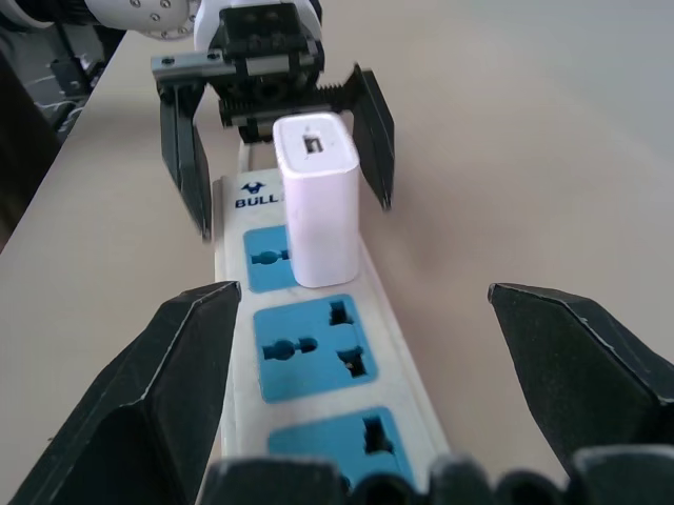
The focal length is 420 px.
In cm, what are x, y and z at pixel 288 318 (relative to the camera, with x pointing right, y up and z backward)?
(-1.4, -2.2, -13.5)

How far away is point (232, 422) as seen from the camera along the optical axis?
0.113 metres

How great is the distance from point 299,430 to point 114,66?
42.0 cm

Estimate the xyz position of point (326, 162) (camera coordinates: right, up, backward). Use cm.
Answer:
(-0.1, 2.7, -12.4)

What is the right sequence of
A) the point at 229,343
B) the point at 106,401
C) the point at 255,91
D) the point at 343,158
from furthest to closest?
1. the point at 255,91
2. the point at 343,158
3. the point at 229,343
4. the point at 106,401

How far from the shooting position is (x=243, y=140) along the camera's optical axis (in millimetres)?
209

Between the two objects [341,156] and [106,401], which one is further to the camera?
[341,156]

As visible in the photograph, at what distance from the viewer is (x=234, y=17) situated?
183 millimetres

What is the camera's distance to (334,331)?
0.132m

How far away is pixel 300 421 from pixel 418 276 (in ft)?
0.322

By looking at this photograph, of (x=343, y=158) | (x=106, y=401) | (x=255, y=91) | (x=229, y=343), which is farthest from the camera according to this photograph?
(x=255, y=91)

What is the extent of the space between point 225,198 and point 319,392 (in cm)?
9.9

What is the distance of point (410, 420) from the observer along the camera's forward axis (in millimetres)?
113

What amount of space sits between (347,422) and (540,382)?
5.2 cm

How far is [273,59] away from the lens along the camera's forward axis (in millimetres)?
181

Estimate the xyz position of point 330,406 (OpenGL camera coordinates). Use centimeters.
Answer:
(0.0, -4.3, -11.5)

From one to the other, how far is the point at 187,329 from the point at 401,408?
70 mm

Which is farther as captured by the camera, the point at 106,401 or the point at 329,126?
the point at 329,126

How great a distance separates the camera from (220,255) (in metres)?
0.158

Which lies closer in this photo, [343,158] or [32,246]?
[343,158]

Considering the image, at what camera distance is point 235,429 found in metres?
0.112

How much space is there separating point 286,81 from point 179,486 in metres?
0.170

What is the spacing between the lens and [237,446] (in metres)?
0.109
